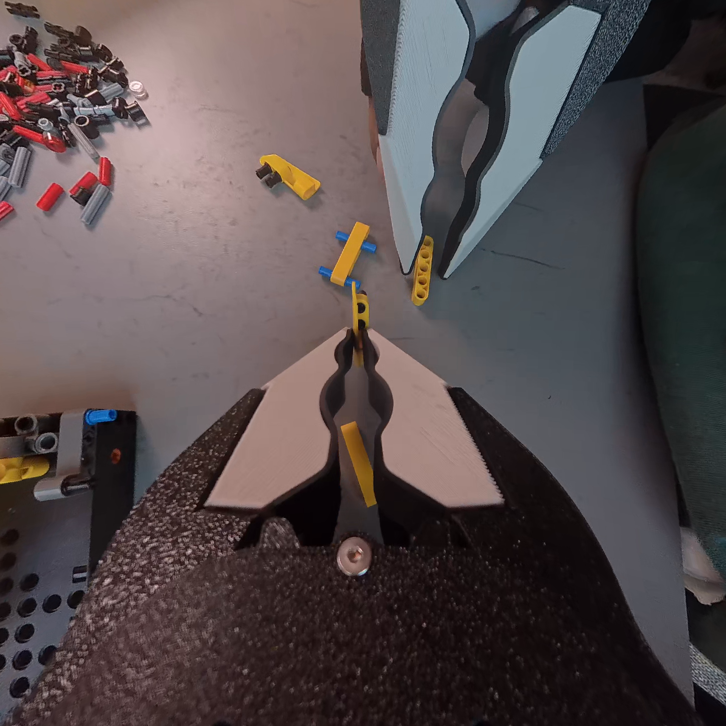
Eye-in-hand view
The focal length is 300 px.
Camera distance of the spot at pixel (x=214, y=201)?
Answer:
175 mm
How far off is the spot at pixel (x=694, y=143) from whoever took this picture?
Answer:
171 mm
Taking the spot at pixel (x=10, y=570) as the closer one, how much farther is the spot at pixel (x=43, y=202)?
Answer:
51 mm
